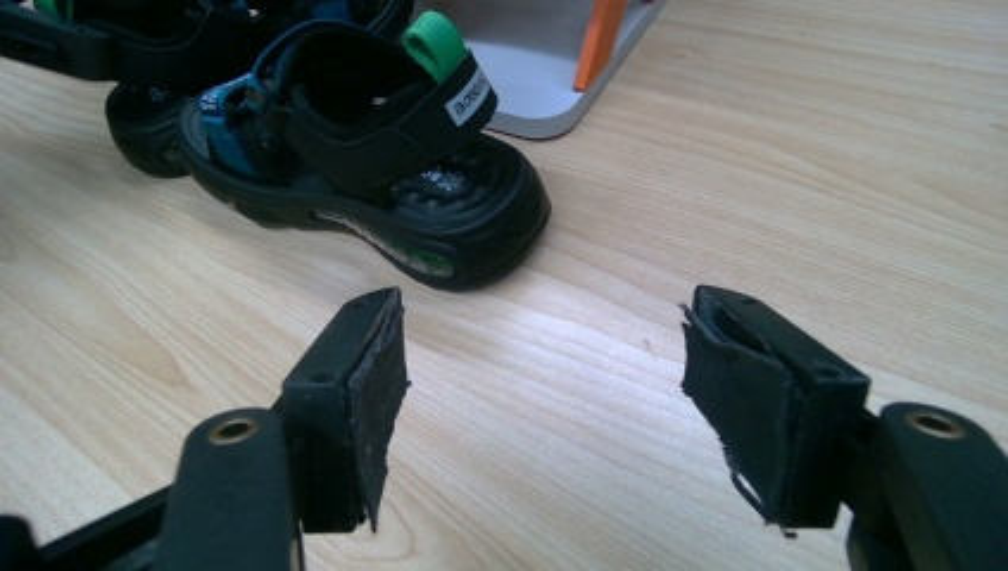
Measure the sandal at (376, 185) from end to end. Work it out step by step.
Actual span ~ 11.3 cm
Endpoints: (282, 36), (442, 289)
Span in the image = sqrt((442 - 282)**2 + (289 - 36)**2) = 299 px
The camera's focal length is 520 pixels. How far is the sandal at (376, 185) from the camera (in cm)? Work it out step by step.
Depth = focal length * actual span / span in the image = 520 * 11.3 / 299 = 19.7 cm
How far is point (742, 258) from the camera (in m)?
0.216
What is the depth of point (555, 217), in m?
0.240
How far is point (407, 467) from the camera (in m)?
0.178
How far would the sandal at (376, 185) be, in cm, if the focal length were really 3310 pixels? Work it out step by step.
Depth = focal length * actual span / span in the image = 3310 * 11.3 / 299 = 125.1 cm
